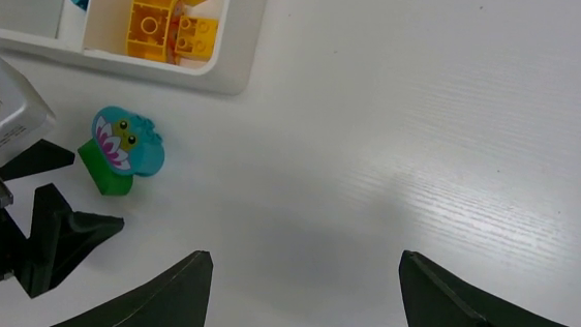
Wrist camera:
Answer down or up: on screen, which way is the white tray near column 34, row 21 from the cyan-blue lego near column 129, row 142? up
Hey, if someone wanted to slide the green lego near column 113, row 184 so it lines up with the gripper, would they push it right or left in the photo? right
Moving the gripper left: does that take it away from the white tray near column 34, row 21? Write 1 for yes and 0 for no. 0
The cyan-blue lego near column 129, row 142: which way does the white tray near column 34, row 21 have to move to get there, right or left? right
